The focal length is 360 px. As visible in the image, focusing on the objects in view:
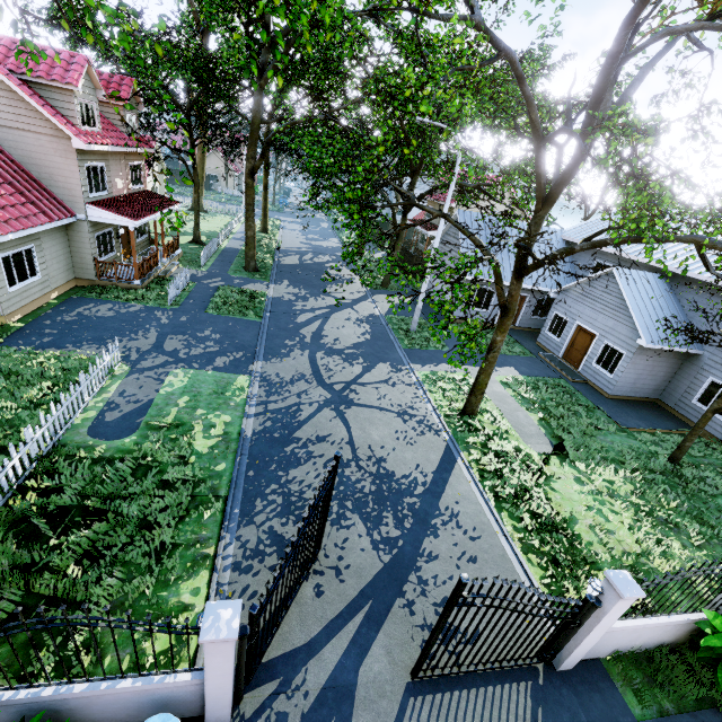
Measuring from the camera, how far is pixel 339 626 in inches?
271

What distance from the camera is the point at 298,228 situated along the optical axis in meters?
45.4

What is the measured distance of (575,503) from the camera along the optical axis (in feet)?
35.1

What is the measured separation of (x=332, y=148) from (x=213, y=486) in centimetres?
1062

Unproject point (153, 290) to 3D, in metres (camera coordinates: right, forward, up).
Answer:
(-10.86, 18.94, 3.70)

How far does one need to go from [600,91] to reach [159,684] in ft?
41.4

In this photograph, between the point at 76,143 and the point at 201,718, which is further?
the point at 76,143

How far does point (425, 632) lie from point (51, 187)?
2135cm

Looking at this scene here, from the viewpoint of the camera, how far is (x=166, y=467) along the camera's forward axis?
9.37m

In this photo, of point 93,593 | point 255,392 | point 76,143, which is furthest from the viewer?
point 76,143

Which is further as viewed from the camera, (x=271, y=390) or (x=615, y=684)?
(x=271, y=390)

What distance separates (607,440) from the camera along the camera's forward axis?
14211mm

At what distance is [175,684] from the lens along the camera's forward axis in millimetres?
4848

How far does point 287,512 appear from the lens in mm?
8859

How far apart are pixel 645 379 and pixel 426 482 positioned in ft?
44.9

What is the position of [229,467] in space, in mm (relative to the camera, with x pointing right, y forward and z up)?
(-3564, 9789, -2891)

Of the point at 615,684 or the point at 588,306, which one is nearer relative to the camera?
the point at 615,684

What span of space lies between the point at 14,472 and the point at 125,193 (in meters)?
17.7

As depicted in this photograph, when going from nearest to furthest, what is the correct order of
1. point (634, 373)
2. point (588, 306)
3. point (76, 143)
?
point (76, 143)
point (634, 373)
point (588, 306)

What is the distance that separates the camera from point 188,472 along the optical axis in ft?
30.8

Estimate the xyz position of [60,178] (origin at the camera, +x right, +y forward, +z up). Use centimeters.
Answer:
(-1298, 1559, 787)

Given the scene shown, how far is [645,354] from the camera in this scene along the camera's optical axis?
16.5m

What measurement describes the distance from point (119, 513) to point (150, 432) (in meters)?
2.68
